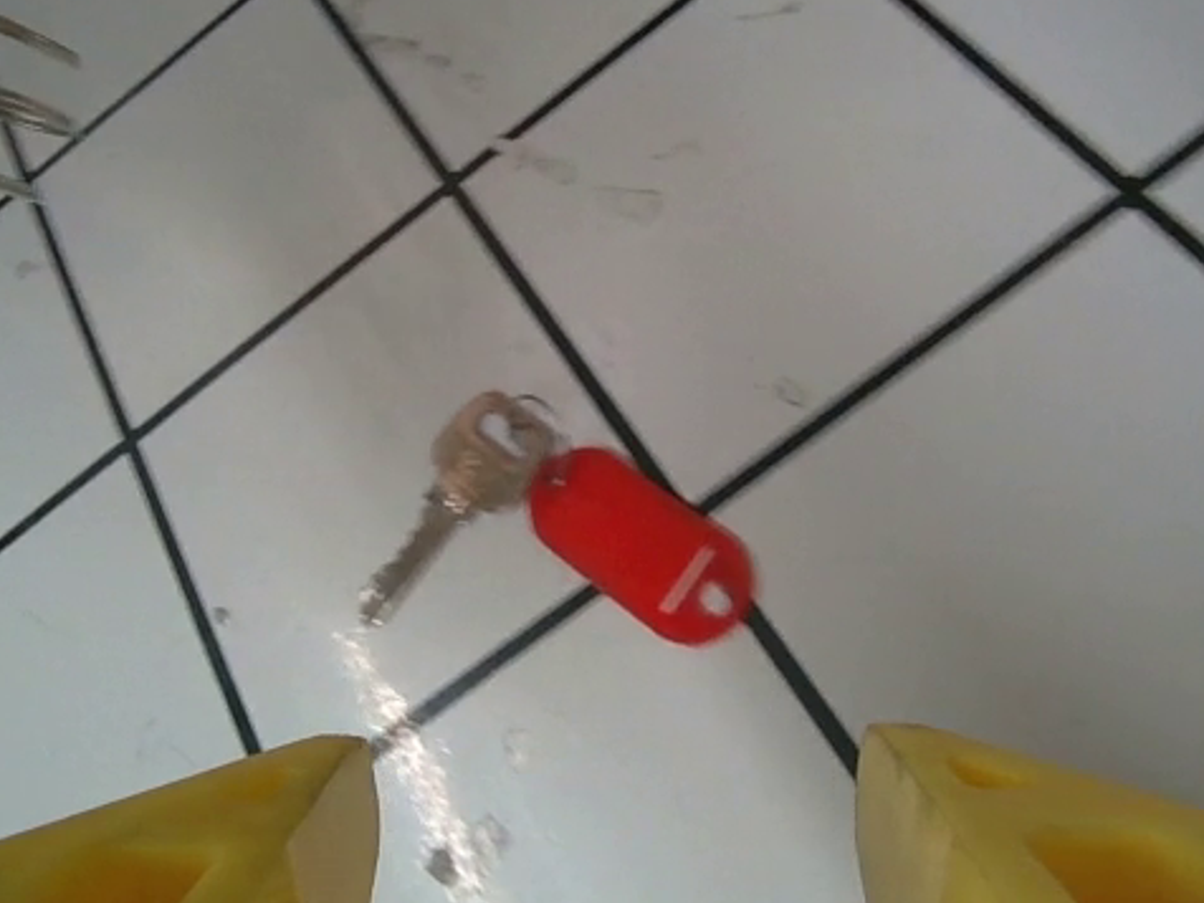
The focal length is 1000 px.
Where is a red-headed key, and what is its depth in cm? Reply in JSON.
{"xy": [661, 557], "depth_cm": 18.5}
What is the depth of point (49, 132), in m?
0.289
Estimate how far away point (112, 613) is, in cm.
22.7
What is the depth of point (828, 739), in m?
0.168
